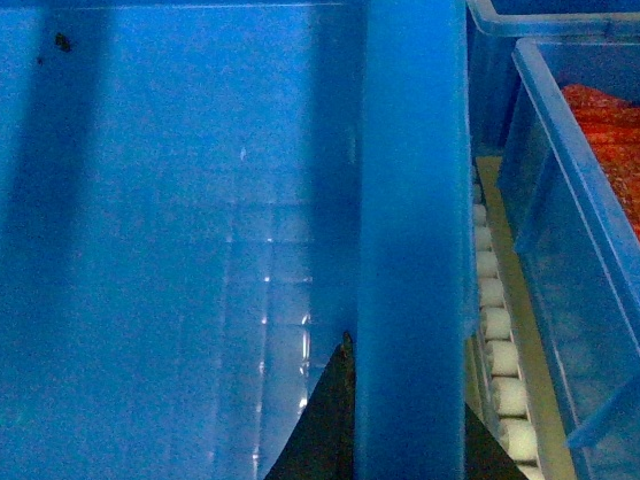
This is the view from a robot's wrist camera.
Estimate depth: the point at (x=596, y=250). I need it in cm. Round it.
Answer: Approximately 27 centimetres.
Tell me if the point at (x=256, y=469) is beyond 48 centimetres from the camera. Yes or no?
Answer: No.
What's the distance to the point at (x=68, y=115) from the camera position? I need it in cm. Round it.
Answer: 27 centimetres, roughly.
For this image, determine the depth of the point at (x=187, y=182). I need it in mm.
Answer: Somewhere near 250 millimetres.
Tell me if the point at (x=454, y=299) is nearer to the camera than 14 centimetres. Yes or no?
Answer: Yes.
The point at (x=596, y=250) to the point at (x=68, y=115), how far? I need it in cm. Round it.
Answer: About 32 centimetres, straight-line.
